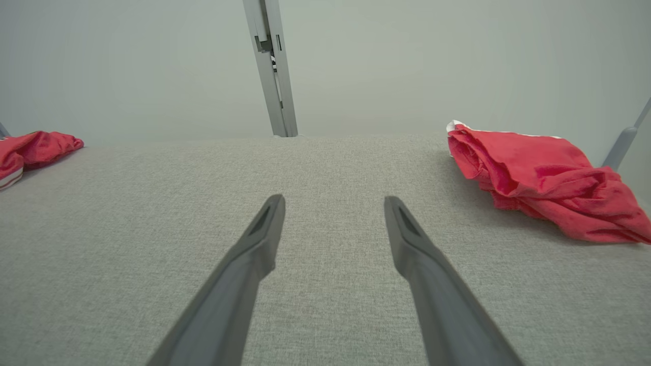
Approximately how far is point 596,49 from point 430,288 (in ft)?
2.775

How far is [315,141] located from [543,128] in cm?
66.6

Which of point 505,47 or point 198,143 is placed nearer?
point 198,143

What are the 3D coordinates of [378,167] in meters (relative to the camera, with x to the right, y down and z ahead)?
(0.069, -0.017, 0.317)

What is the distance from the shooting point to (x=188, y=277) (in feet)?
0.669

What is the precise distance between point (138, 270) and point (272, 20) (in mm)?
595

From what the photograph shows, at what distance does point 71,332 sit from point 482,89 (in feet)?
2.686

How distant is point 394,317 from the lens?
0.551 ft

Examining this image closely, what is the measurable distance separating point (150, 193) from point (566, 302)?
16.33 inches

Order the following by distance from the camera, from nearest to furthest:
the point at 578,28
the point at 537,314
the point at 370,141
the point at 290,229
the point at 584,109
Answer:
the point at 537,314 < the point at 290,229 < the point at 370,141 < the point at 578,28 < the point at 584,109

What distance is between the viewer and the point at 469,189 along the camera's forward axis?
269 mm

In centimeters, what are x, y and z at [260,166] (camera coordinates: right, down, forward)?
(-8.6, -1.9, 33.9)

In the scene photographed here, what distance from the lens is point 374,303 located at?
17.6 centimetres

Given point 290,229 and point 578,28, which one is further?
point 578,28

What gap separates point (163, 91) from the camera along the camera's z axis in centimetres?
70.9

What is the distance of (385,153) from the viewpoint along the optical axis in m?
0.351

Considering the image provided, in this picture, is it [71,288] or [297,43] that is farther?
[297,43]

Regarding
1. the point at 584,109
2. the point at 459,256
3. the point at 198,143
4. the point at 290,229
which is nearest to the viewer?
the point at 459,256

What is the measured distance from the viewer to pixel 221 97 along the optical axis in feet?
2.307

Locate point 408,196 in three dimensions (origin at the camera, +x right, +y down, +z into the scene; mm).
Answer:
(89, 17, 266)

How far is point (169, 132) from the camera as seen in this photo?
78.4 centimetres

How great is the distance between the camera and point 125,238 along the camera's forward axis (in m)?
0.244

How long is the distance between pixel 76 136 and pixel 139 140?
243 mm
